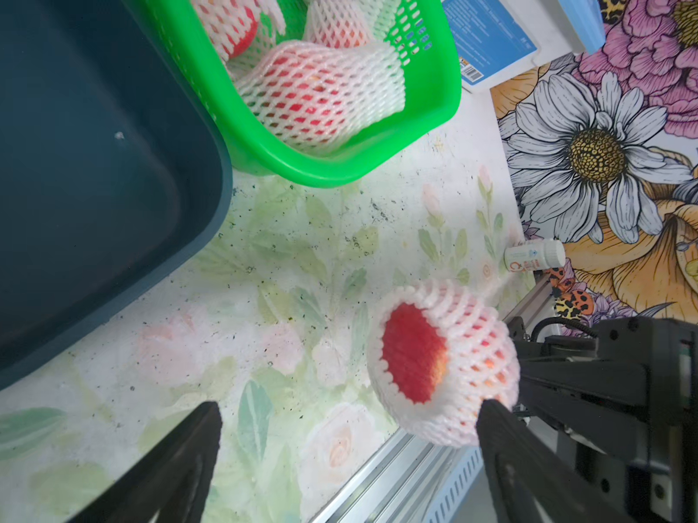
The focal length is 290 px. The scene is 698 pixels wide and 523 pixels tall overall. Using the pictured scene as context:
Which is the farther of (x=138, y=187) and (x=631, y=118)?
(x=631, y=118)

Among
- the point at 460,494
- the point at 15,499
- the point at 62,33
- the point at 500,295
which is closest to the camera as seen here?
the point at 15,499

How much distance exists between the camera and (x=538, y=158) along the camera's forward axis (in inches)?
24.49

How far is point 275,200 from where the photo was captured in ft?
0.81

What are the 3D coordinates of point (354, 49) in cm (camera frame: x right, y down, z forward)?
(0.4, -13.8, 20.0)

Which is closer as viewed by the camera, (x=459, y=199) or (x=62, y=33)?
(x=62, y=33)

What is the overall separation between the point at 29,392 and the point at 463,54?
0.54 meters

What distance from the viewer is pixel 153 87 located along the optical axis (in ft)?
0.52

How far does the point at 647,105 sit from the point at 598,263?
0.901 ft

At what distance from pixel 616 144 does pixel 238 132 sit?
2.264 ft

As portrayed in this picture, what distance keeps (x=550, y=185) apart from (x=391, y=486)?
62.3 cm

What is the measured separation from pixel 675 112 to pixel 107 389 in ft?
2.61

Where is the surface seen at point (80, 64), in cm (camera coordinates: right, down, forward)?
(-15.9, -11.0, 17.3)

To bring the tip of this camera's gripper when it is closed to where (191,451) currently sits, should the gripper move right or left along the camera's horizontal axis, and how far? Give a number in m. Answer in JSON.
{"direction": "left", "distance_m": 0.044}

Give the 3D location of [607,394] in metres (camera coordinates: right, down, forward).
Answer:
(0.134, 0.064, 0.152)

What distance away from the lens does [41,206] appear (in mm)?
158

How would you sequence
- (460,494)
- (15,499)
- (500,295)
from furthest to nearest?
(500,295), (460,494), (15,499)

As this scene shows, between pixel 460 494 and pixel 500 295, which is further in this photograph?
pixel 500 295

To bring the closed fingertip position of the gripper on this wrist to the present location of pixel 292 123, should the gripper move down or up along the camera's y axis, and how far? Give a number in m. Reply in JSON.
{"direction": "up", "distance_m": 0.133}

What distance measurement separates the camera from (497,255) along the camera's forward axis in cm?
50.6

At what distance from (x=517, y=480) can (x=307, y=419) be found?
0.631 feet

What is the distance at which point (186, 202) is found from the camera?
193 millimetres

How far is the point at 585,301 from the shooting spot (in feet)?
2.05

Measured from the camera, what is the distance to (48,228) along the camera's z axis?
0.16 meters

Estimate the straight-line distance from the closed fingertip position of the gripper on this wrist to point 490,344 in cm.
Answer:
8.8

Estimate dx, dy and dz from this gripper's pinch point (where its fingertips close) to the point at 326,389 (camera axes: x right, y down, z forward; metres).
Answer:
(-0.021, 0.056, 0.161)

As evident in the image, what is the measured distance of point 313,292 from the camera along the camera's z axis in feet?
0.86
